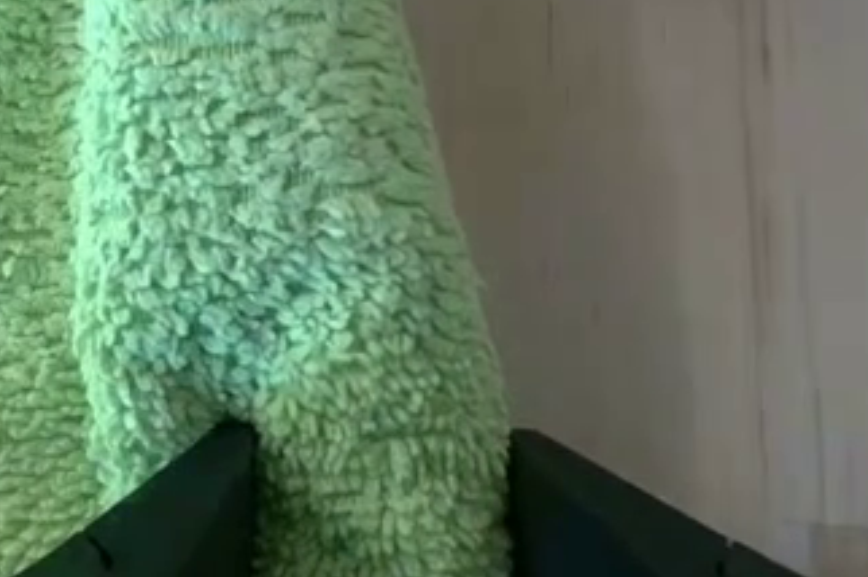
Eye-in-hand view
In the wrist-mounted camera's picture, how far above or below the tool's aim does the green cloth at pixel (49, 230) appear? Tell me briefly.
Target offset 1.0 inches up.

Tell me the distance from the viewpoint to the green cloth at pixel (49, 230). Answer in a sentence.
I'd estimate 4.8 inches.

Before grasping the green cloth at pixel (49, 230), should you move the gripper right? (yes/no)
No

